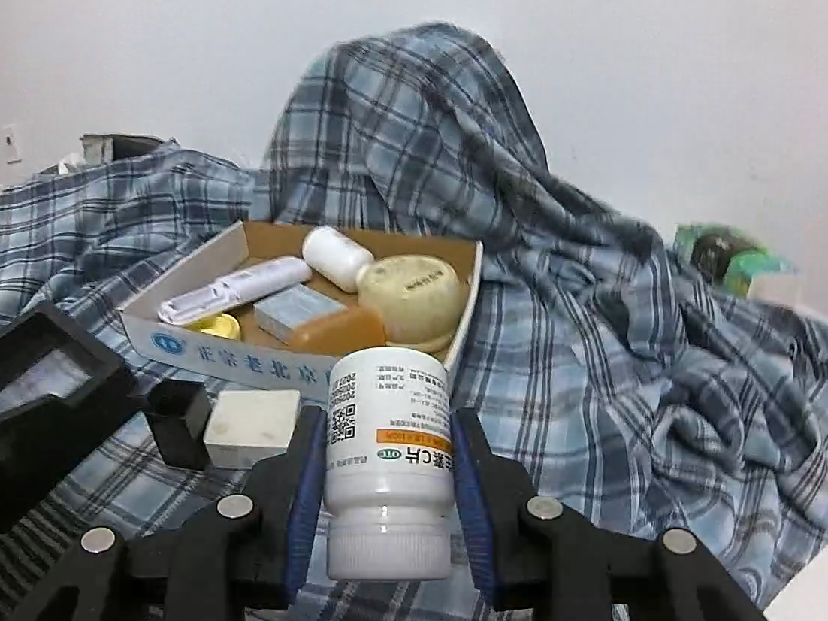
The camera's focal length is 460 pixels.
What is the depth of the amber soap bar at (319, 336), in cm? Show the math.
Actual size ≈ 6.5 cm
Edges: (284, 346), (381, 320)
Size in pixels = √((381 − 284)² + (346 − 320)²) = 100 px
Distance from the camera = focal length × actual size / size in pixels = 460 × 6.5 / 100 = 29.9 cm
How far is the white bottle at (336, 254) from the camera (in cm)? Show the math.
Actual size ≈ 3.9 cm
Edges: (322, 276), (348, 237)
Size in pixels = √((348 − 322)² + (276 − 237)²) = 47 px
Distance from the camera = focal length × actual size / size in pixels = 460 × 3.9 / 47 = 38.2 cm
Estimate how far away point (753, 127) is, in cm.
39.8
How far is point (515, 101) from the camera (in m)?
0.405
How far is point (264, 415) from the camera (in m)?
0.240
